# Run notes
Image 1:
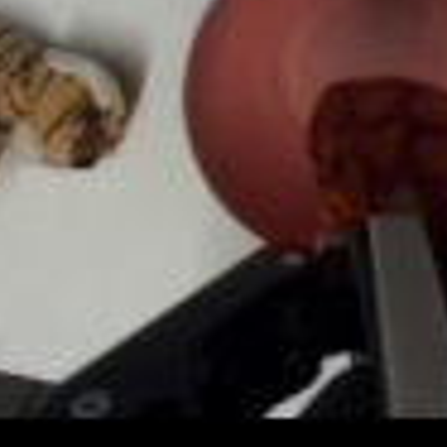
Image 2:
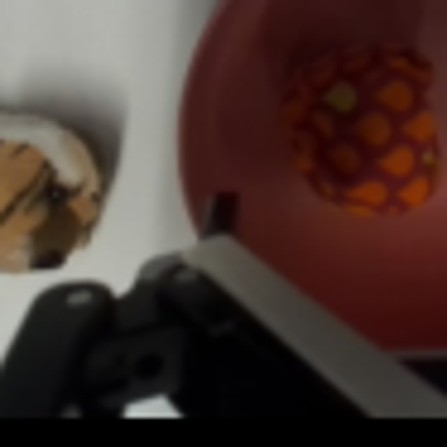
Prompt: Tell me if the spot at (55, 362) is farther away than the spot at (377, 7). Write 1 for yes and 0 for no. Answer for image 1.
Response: 1

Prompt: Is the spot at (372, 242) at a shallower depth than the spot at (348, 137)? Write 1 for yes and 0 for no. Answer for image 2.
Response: 0

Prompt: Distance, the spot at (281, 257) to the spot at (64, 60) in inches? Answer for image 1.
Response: 8.3 inches

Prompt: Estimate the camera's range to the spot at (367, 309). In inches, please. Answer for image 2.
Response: 9.3 inches

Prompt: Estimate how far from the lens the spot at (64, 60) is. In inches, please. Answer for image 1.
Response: 11.1 inches

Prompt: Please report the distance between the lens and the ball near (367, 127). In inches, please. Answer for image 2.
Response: 7.6 inches

